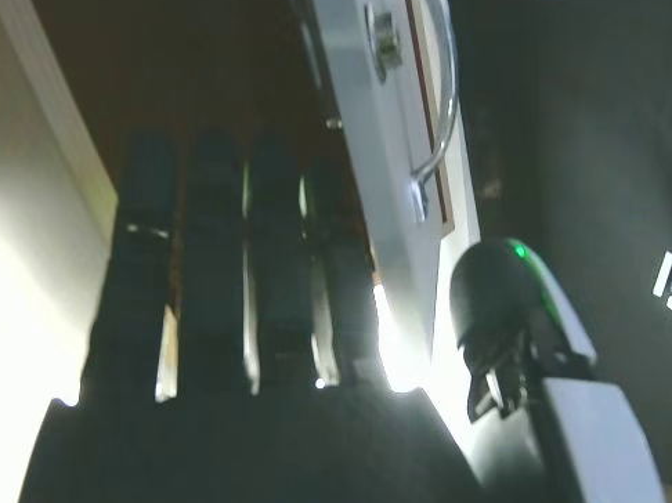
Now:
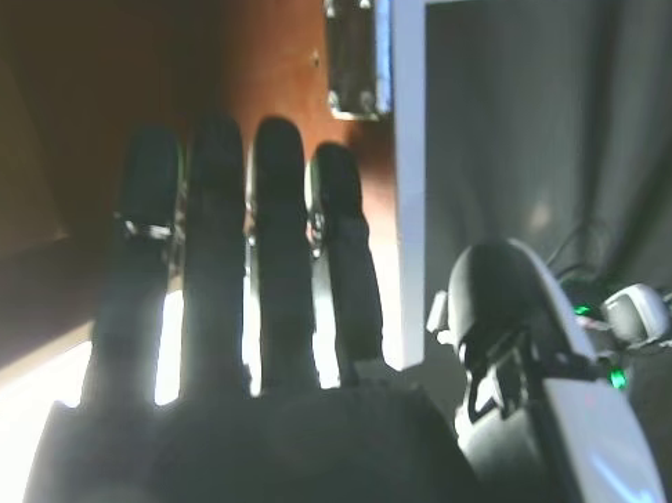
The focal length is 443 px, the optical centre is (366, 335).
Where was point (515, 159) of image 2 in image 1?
out of view
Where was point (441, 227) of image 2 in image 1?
[647, 189]
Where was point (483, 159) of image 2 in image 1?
out of view
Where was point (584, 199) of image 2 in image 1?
out of view
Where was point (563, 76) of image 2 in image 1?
out of view
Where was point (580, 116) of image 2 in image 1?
out of view
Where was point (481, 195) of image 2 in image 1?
out of view
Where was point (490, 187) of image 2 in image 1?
out of view
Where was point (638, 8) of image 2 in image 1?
out of view
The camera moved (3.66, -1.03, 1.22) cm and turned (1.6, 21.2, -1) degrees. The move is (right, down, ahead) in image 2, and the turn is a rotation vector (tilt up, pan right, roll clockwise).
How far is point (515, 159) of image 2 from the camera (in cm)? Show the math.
In image 1: out of view, so can't triangulate
Estimated depth ≈ 71.5 cm
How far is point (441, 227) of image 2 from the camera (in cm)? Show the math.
In image 1: (647, 189)
Lens distortion: too large to triangulate
Estimated depth ≈ 78.4 cm
